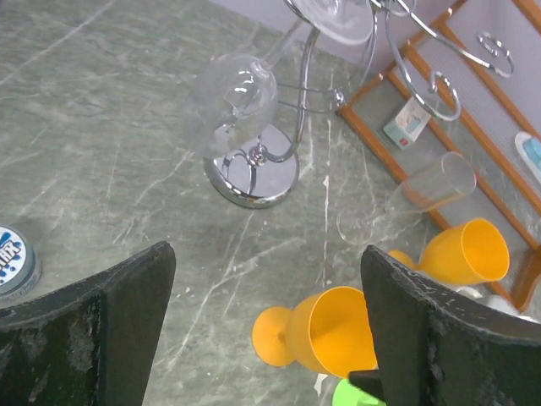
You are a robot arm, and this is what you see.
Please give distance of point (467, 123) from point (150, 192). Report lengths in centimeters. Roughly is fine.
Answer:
47 centimeters
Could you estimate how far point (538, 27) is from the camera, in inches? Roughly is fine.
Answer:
18 inches
